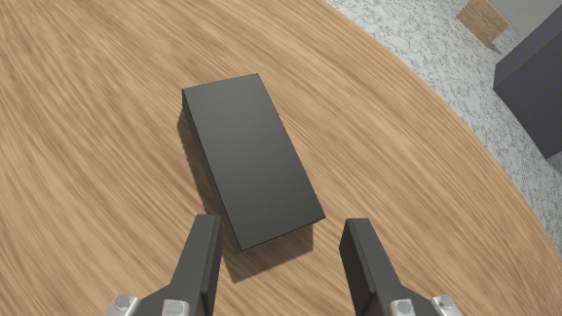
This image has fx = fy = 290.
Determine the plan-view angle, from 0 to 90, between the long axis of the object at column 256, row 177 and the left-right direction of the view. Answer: About 66°
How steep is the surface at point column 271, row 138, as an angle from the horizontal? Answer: About 0°
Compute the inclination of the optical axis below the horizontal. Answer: About 61°
